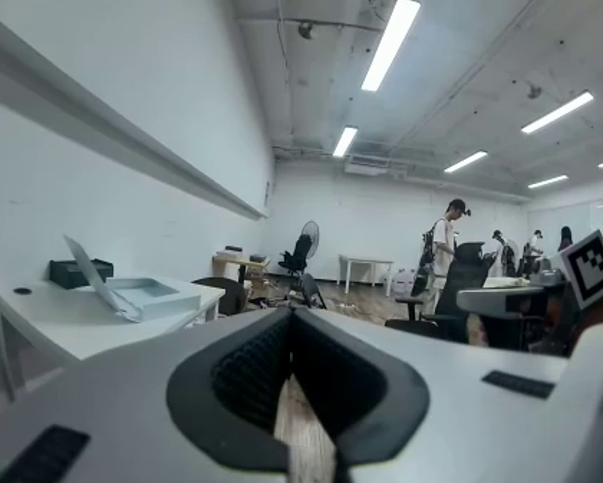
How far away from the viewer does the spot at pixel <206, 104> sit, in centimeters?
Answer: 132.5cm.
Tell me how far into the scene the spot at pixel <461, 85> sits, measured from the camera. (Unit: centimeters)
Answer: Roughly 223.6cm.
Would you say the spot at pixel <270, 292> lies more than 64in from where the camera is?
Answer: yep
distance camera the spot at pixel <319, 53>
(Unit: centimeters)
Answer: Roughly 208.4cm from the viewpoint.
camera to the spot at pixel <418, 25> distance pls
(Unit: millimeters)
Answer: It's about 1465mm away.
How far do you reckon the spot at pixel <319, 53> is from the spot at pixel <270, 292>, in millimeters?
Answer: About 3758mm.
